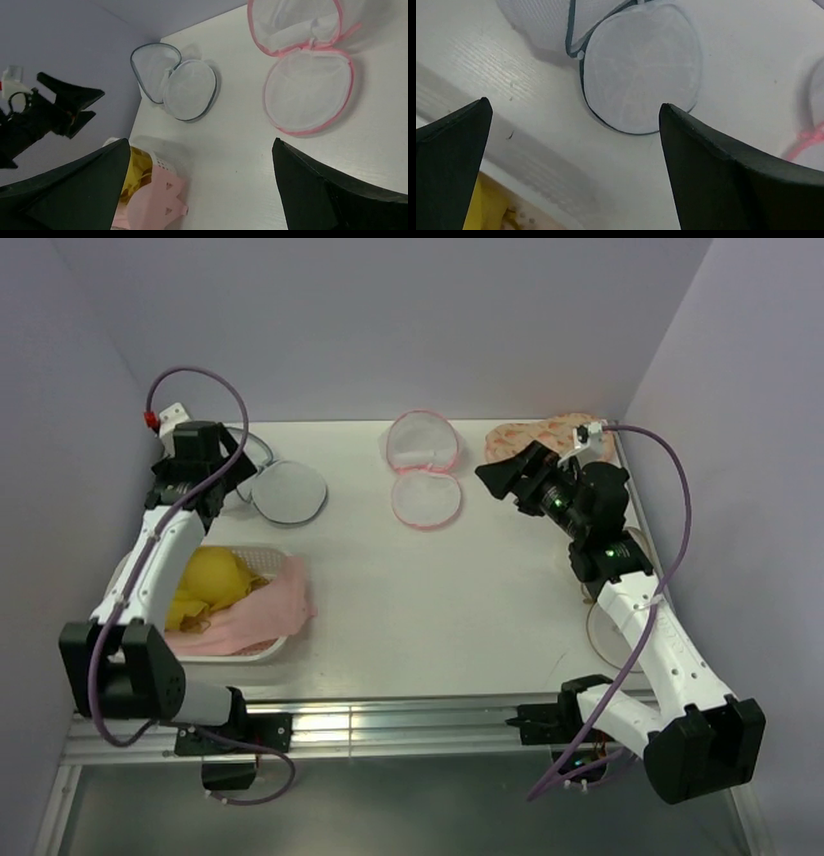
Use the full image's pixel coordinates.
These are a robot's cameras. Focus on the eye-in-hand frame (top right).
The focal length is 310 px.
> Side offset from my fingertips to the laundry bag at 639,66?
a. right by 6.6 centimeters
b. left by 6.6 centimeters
a.
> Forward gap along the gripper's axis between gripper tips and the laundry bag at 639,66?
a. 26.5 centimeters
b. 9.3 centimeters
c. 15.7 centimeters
c.
